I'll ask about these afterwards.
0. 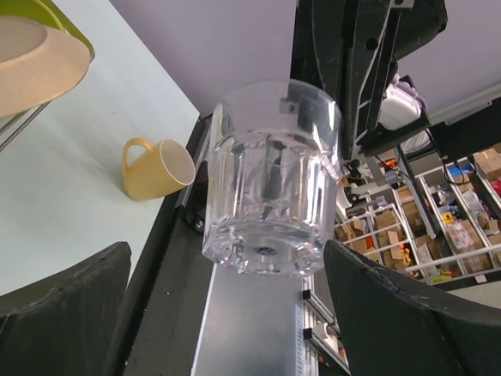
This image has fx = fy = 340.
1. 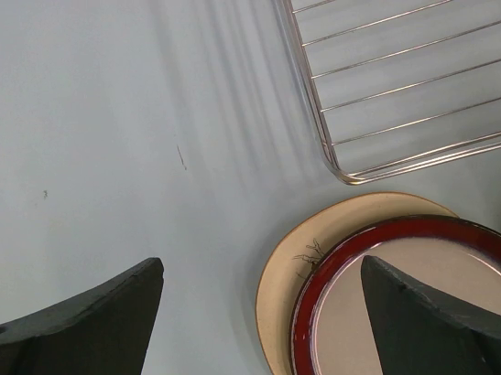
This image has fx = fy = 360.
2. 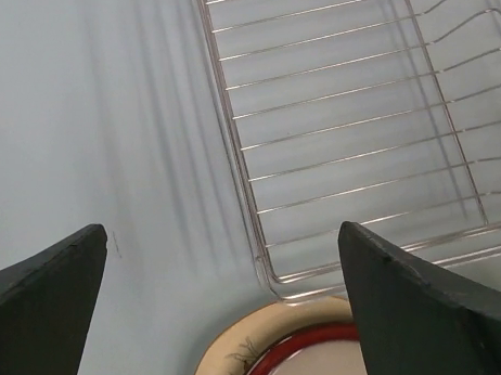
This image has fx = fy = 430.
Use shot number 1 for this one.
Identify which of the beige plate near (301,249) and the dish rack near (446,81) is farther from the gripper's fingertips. the dish rack
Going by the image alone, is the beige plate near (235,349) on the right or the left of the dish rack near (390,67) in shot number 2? left
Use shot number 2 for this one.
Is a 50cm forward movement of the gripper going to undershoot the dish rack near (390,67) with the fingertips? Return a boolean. false
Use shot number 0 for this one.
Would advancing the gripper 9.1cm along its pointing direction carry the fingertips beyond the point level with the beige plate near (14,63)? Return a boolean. false
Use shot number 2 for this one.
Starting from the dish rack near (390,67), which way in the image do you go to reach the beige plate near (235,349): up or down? down
